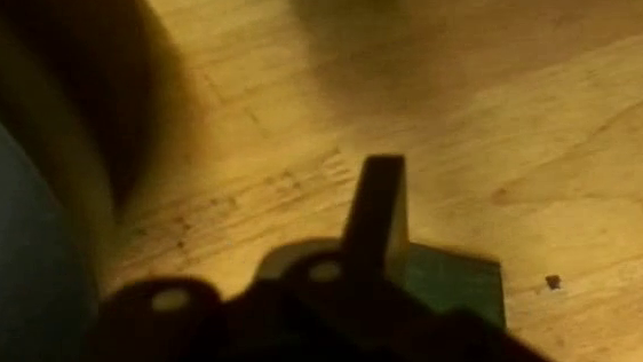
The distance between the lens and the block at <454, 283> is 9.4 inches.
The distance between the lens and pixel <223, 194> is 9.5 inches.
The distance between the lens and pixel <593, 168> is 8.8 inches.
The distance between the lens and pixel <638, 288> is 9.7 inches.
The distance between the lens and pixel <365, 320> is 4.1 inches.
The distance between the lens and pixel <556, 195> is 9.0 inches.
